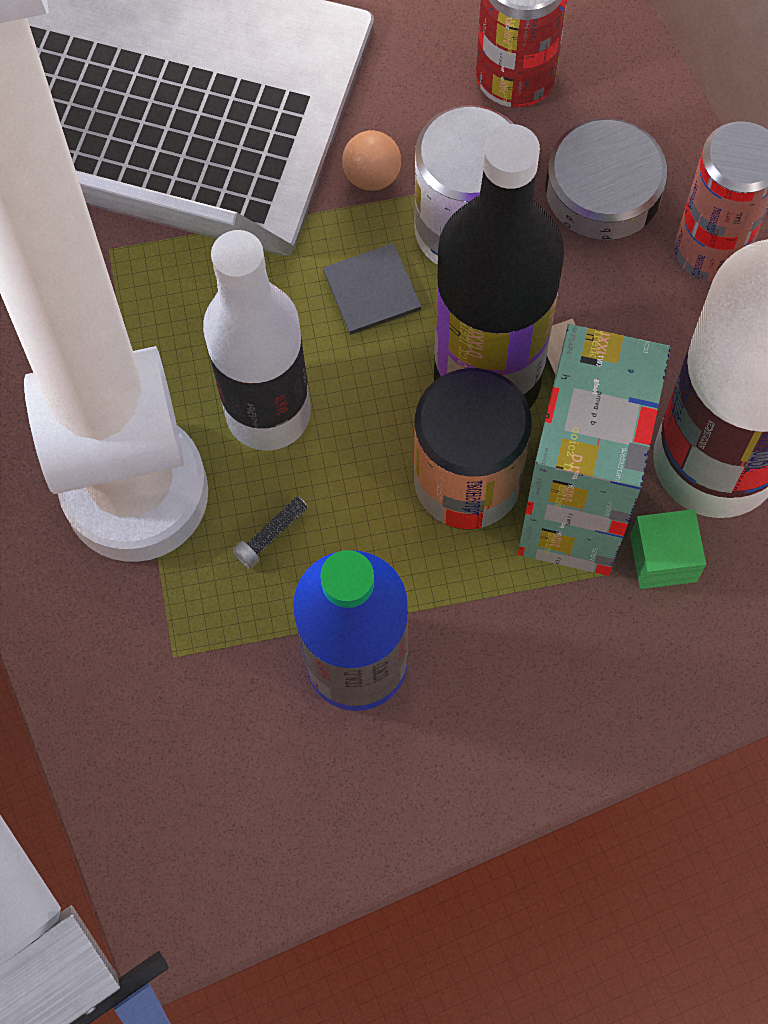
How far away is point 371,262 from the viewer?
48.69 inches

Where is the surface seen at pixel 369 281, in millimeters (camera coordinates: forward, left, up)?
(1232, 10, 165)

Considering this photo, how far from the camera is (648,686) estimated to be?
1136 mm

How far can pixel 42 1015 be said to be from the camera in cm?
68.1

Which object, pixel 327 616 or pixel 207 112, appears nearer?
pixel 327 616

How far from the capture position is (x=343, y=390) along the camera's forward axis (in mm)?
1210

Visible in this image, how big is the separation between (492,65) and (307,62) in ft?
0.471

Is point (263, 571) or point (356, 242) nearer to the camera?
point (263, 571)

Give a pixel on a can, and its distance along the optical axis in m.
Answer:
(470, 447), 1.076 m

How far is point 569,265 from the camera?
1.242 m

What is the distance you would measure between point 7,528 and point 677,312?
19.47 inches

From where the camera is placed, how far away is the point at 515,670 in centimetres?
114.1

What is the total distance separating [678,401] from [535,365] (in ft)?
0.335

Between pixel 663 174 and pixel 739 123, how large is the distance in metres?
0.108

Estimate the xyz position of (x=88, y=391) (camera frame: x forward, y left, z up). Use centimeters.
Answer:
(97.9, 16.8, 6.9)

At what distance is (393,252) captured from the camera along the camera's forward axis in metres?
1.239

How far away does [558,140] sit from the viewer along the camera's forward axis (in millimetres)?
1240

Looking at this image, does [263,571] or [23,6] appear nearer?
[23,6]
